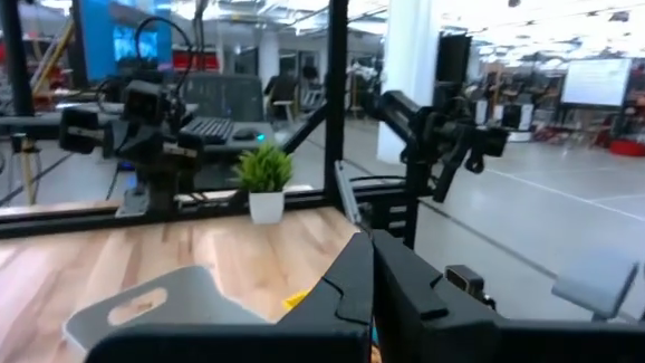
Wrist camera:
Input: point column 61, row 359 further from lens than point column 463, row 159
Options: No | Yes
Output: No
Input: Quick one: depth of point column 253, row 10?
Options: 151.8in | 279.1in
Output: 151.8in
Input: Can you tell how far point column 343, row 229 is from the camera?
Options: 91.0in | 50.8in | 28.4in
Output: 28.4in
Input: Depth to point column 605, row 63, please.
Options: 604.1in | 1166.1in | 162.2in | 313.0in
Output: 162.2in
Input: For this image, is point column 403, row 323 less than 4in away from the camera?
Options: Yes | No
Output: Yes
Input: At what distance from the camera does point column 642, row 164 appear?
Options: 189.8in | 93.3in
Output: 189.8in
